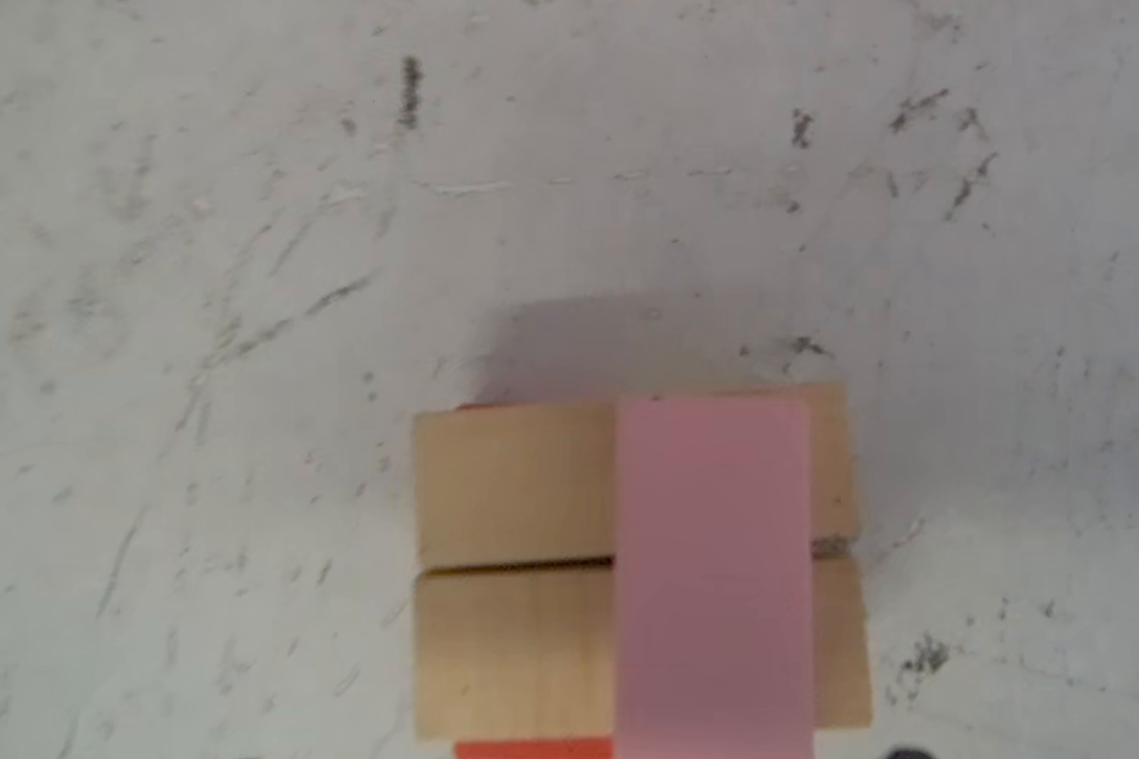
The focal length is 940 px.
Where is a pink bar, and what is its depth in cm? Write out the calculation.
Position in the image: (714, 456)
Opposite edges: (616, 618), (812, 618)
Size in pixels = 812 - 616 = 196 px
Actual size ≈ 2.9 cm
Depth = focal length × actual size / size in pixels = 940 × 2.9 / 196 = 13.9 cm
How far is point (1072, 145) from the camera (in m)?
0.192
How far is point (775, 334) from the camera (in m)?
0.190
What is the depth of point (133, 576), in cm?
19.2
